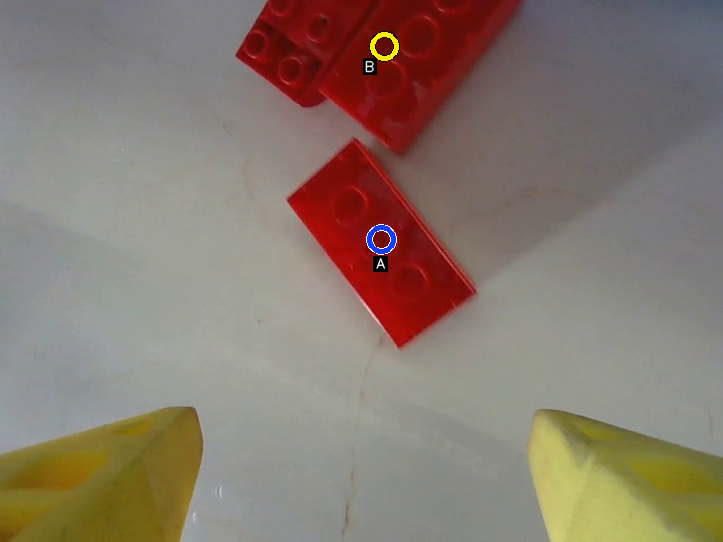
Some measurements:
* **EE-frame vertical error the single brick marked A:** 1.6 cm up.
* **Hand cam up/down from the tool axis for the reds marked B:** Up.
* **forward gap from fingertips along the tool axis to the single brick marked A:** 6.6 cm.
